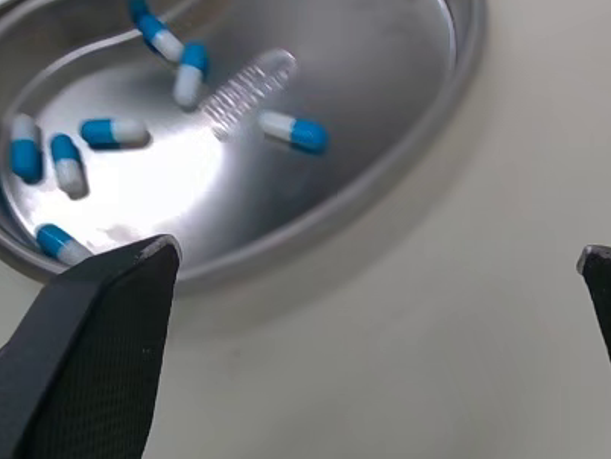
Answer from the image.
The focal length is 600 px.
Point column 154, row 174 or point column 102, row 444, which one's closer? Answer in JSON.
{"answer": "point column 102, row 444"}
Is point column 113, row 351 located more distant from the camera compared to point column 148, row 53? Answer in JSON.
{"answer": false}
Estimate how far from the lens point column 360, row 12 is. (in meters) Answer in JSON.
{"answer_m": 0.212}
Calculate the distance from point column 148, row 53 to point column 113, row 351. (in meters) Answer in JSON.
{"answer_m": 0.154}
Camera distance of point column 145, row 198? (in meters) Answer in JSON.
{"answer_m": 0.187}
